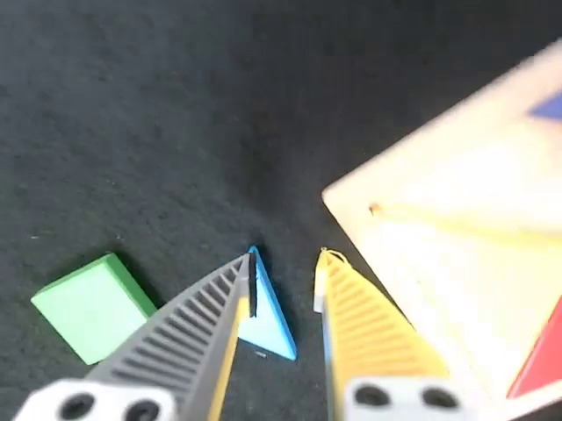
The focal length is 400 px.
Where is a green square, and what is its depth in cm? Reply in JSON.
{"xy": [94, 306], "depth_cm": 13.7}
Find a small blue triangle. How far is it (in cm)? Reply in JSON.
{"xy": [266, 331], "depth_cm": 14.7}
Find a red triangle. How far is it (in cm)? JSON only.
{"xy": [541, 370], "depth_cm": 15.1}
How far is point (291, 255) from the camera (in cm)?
14.0
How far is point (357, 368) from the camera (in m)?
0.08
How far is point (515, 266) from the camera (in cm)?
13.5
